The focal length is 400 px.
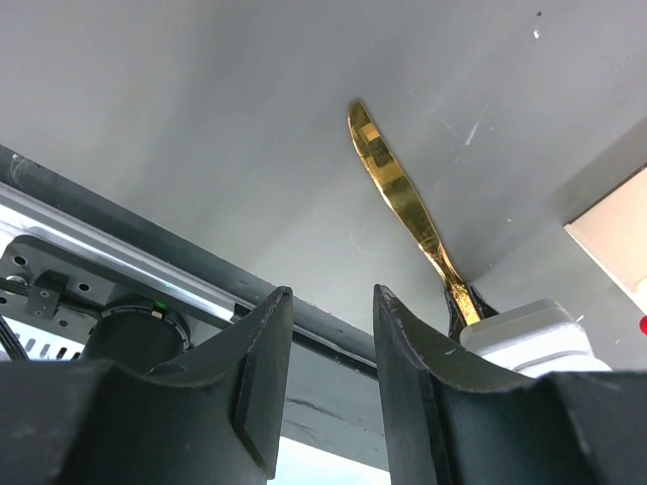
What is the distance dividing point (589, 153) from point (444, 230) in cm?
10.6

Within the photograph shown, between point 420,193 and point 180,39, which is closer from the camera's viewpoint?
point 180,39

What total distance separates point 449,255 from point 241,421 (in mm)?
250

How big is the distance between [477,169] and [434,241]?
2.32 inches

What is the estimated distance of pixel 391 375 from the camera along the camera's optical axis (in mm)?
96

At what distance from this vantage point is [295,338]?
1.092 feet

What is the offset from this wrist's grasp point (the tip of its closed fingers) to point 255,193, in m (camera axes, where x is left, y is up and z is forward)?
(0.048, 0.051, 0.103)

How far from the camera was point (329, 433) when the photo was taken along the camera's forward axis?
0.400 metres

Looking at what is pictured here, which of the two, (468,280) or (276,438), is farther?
(468,280)

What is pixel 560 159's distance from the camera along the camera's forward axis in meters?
0.258

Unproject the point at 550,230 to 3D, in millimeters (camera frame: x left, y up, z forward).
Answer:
(-164, 9, 290)

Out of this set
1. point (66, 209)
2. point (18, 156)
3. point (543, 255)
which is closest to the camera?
point (18, 156)

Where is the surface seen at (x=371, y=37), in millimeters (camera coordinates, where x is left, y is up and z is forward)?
(-23, 109, 207)

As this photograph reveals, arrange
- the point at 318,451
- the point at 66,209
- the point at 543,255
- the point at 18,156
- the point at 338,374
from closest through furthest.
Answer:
the point at 18,156 < the point at 66,209 < the point at 543,255 < the point at 338,374 < the point at 318,451

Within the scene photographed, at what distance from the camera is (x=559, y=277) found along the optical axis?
1.042ft

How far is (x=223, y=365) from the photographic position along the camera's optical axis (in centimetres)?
7.5

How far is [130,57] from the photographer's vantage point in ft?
0.662

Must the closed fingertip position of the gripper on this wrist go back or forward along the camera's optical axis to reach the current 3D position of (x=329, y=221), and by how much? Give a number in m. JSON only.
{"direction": "forward", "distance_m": 0.120}

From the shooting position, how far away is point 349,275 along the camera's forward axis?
0.974ft

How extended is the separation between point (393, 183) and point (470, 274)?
106 millimetres

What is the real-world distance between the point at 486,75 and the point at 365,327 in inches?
8.10

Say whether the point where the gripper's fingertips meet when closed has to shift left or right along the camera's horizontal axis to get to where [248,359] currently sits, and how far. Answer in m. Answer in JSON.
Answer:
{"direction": "left", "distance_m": 0.017}

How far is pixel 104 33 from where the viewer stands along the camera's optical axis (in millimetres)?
195

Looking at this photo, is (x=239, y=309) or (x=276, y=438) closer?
(x=276, y=438)

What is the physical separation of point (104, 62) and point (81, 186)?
7.9 cm

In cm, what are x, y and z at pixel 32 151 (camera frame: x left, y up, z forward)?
(16.9, 5.3, 22.3)

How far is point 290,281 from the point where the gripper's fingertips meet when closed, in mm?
149
